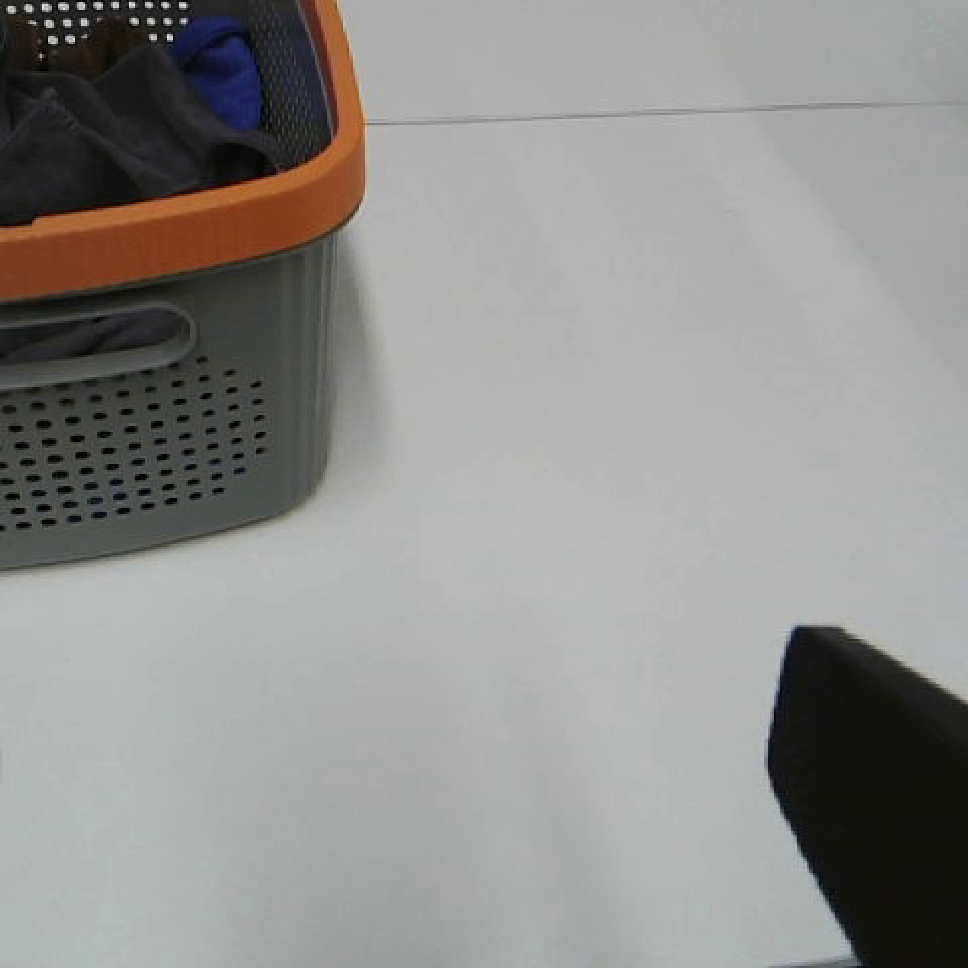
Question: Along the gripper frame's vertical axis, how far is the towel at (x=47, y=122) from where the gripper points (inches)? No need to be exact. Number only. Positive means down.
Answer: -2

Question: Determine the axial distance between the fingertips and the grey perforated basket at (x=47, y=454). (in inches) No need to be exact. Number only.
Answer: 10

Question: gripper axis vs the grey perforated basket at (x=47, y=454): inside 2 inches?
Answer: no

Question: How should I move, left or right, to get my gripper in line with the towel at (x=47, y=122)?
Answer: left

